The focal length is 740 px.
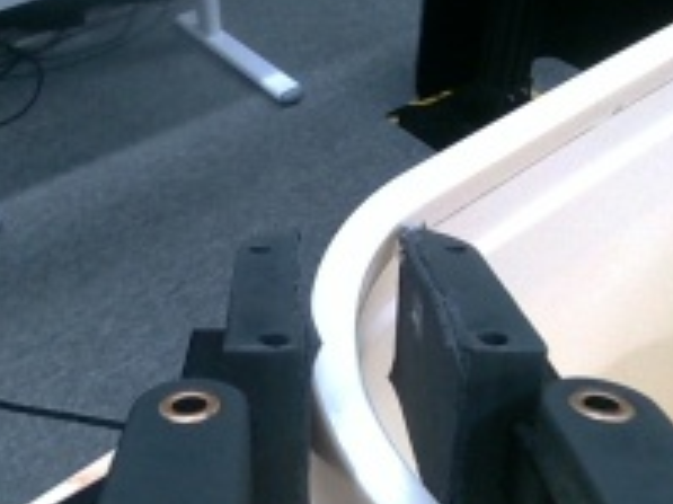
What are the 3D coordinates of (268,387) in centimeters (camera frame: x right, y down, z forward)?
(-0.7, 1.4, 7.8)

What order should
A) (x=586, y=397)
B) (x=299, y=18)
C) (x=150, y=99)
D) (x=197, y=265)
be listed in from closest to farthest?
(x=586, y=397)
(x=197, y=265)
(x=150, y=99)
(x=299, y=18)

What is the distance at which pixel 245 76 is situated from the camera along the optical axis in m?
1.777

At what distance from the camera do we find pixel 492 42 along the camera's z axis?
1457 mm

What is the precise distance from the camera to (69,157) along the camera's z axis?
1558mm

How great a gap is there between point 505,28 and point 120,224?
827mm

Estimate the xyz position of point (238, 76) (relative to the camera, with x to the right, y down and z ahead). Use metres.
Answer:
(-0.242, -0.430, 1.781)

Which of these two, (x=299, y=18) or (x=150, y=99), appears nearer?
(x=150, y=99)

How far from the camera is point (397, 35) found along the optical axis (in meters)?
1.924

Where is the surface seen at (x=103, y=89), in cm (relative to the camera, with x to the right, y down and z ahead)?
(-56.6, -39.3, 173.7)

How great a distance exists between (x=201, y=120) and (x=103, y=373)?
2.292 feet

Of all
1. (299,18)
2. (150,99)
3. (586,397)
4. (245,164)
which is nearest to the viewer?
(586,397)

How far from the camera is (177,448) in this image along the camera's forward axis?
0.064m

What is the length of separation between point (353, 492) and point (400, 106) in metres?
1.654

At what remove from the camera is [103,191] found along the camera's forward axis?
147.8 cm

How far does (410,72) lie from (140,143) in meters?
0.672

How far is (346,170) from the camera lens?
1534 mm

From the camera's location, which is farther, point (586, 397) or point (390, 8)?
point (390, 8)

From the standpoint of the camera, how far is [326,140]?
1606 mm

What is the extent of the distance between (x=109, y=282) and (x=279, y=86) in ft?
2.142

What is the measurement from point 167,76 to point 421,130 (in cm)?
64.1

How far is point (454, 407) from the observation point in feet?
0.255

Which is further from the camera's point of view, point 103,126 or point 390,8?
point 390,8
